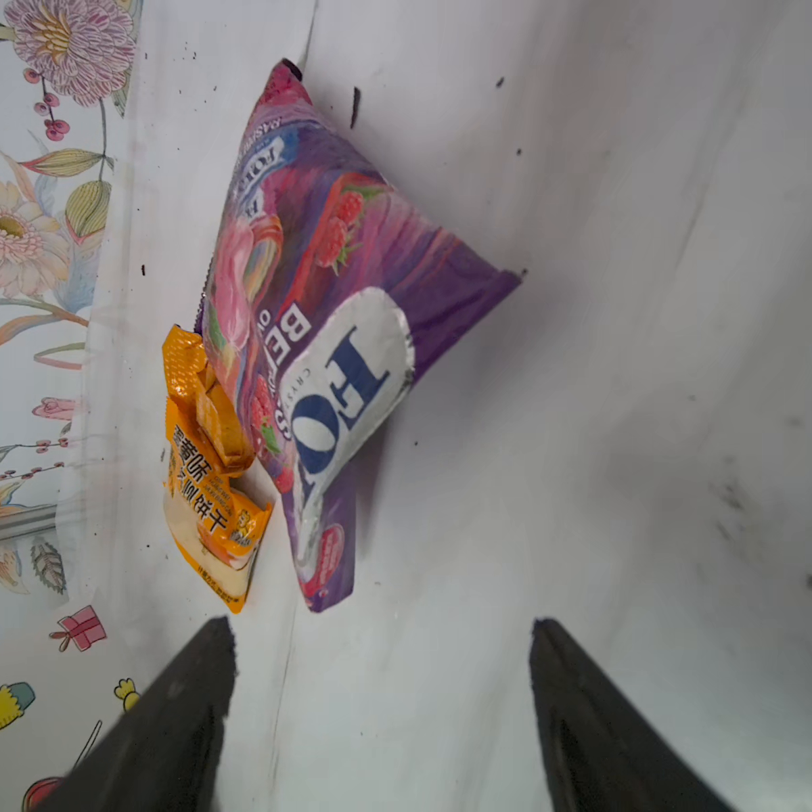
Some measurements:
What's the camera's distance to the purple pack @ (346, 291)? Reply in plain English.
The depth is 12 centimetres.
For a straight-on approach to the purple pack @ (346, 291), what lateral and vertical repositioning does the gripper need first? Reply in plain English.
1 centimetre left and 5 centimetres up, roughly.
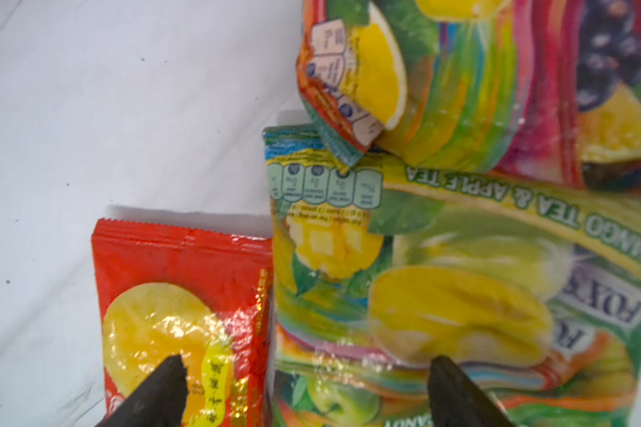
What's the camera's distance to the small orange pack @ (184, 281)? Reply in plain English.
The depth is 13 centimetres.
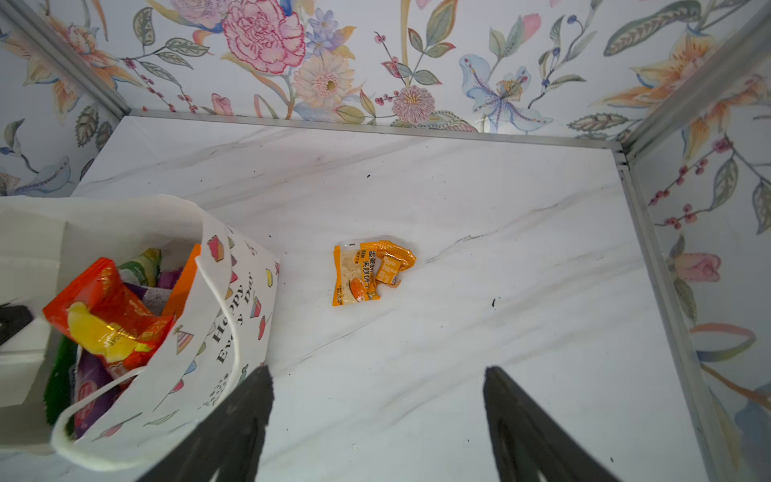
What's the camera's distance to the purple packet @ (92, 377)? Reply in plain English.
The depth is 23 centimetres.
